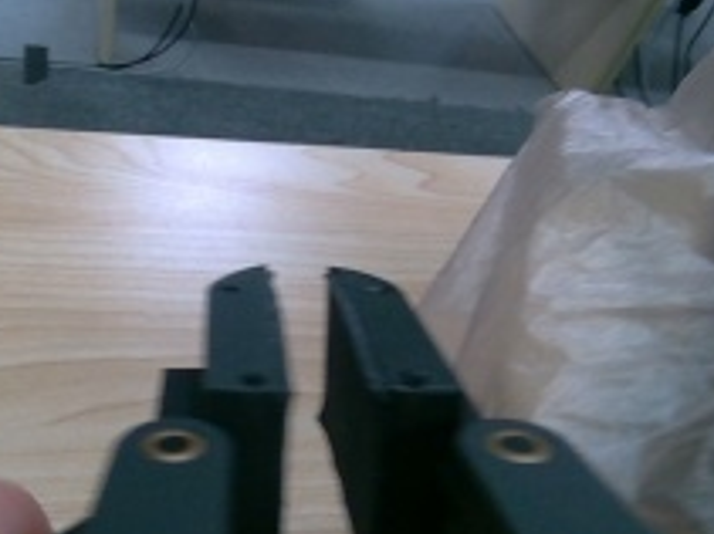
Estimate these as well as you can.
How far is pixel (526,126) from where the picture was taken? Around 1.83 m
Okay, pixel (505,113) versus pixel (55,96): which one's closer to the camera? Pixel (55,96)
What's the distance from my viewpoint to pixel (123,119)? Around 1.40 m
